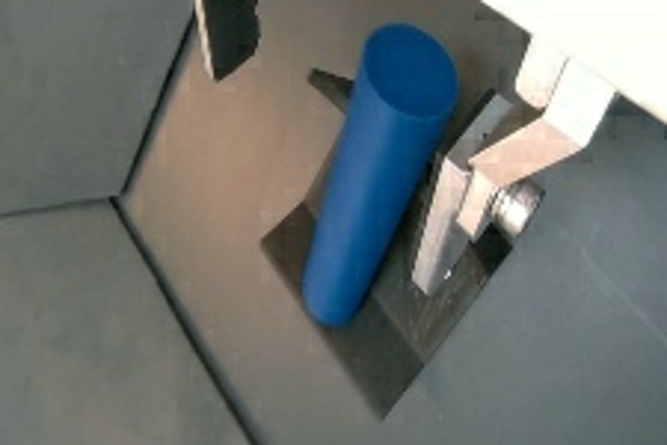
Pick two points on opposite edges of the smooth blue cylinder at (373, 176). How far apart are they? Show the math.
True span ≈ 3.8 cm
Opposite edges: (332, 165), (412, 187)
Apparent span = sqrt((412 - 332)^2 + (187 - 165)^2) = 83 px
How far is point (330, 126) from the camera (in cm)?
32.6
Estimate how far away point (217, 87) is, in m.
0.38
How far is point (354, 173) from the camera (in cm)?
20.6
